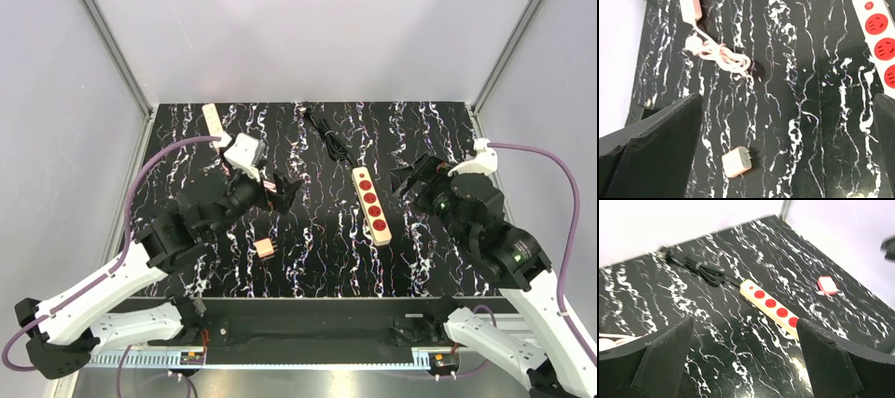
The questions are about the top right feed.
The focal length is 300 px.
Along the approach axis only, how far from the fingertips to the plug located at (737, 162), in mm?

130 mm.

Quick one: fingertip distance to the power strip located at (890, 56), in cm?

32.3 cm.

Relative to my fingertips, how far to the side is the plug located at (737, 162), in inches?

3.6 in left.

